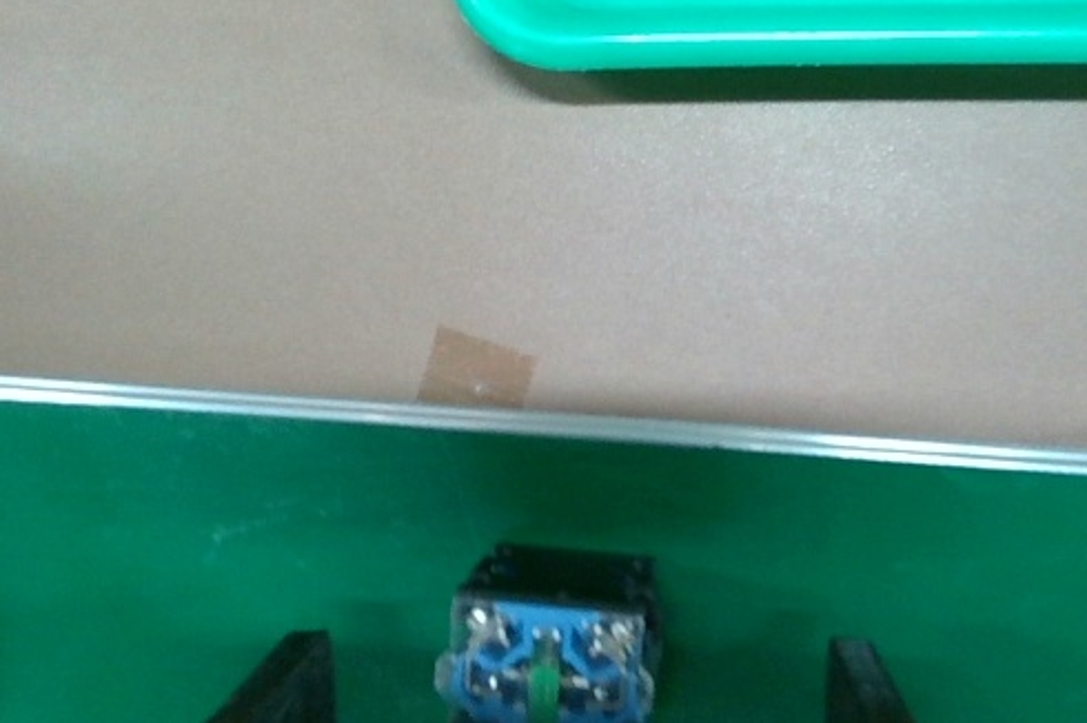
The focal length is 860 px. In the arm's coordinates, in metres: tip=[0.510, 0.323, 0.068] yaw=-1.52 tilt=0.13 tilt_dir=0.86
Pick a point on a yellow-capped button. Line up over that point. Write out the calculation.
Yellow-capped button: at (546, 699)
Spot straight below the gripper: (588, 662)
Offset right in the image ≈ -0.003 m
Offset up in the image ≈ 0.004 m
Image right, in the arm's axes = (cos(yaw), sin(yaw)) = (cos(-1.52), sin(-1.52)) = (0.051, -0.999)
Image up, in the arm's axes = (-sin(yaw), cos(yaw)) = (0.999, 0.051)
Move = offset right · image right + offset up · image up = -0.003 · (0.051, -0.999) + 0.004 · (0.999, 0.051) = (0.004, 0.003) m
Target = tip + move = (0.510, 0.323) + (0.004, 0.003) = (0.514, 0.326) m
Length of the move = √(0.004² + 0.003²) = 0.005 m
Already lined up (within 0.02 m)? 0.005 < 0.02, so yes
